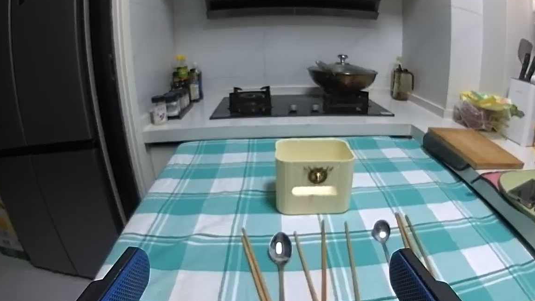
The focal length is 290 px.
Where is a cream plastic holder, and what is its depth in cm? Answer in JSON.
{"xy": [312, 170], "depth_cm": 55.2}
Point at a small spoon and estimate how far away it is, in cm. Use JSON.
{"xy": [281, 250], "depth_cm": 47.7}
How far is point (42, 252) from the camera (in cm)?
121.9
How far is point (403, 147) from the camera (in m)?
0.929
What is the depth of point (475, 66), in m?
0.965
